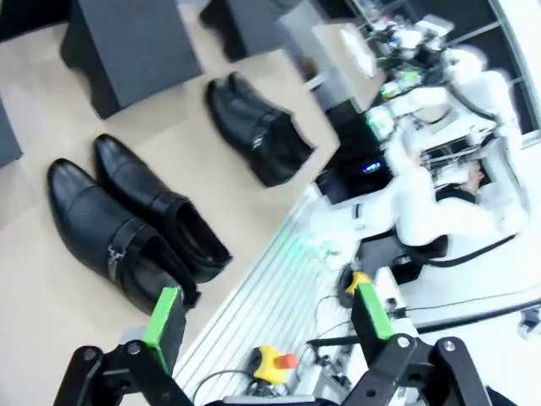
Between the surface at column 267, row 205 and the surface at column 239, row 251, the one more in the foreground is the surface at column 239, row 251.
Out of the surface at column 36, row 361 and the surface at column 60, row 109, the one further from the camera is the surface at column 60, row 109.
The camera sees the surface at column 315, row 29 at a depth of 1613 mm.
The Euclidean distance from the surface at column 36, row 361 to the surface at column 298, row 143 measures 635 mm.
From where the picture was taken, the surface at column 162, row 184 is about 420 mm away.
